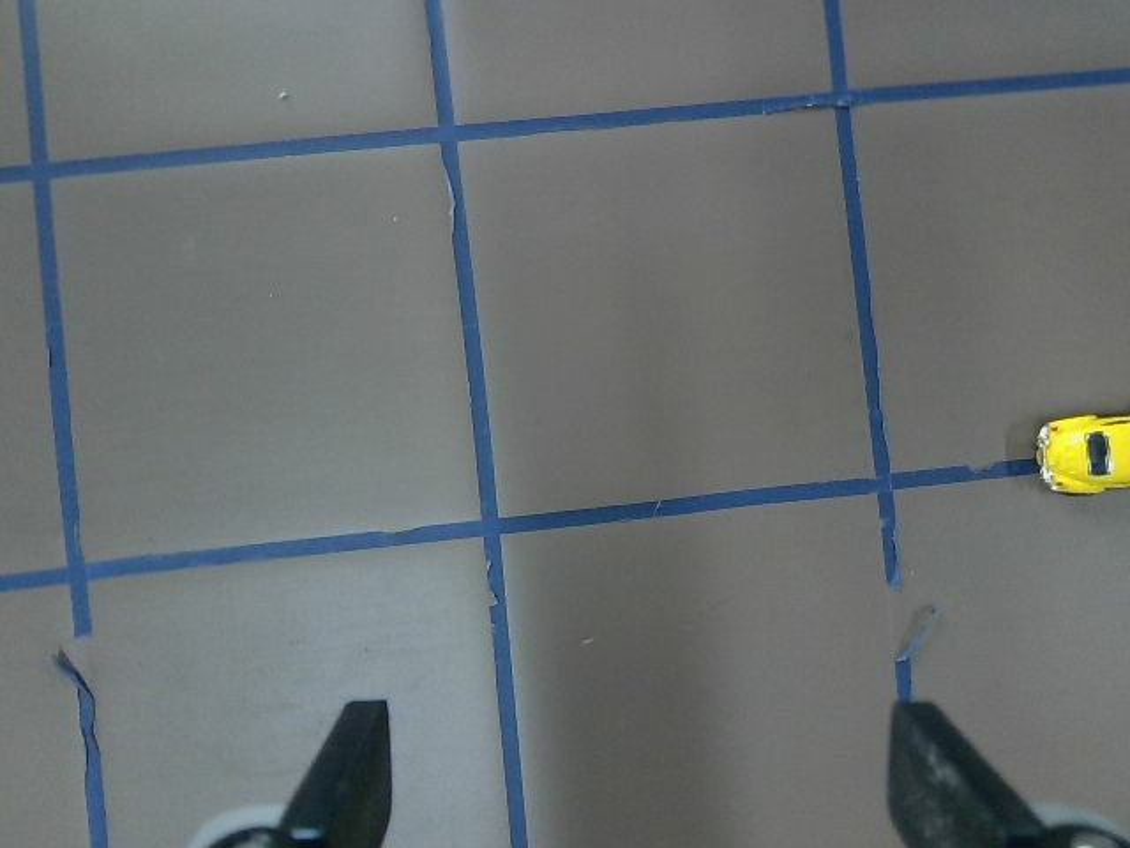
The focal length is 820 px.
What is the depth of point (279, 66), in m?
0.487
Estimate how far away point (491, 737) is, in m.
0.483
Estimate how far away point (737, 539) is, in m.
0.496
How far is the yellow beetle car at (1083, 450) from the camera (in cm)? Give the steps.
True span ≈ 4.7 cm
Opposite edges: (1083, 416), (1083, 493)
Apparent span = 493 − 416 = 77 px
Depth = focal length × true span ÷ apparent span = 820 × 4.7 ÷ 77 = 50.1 cm
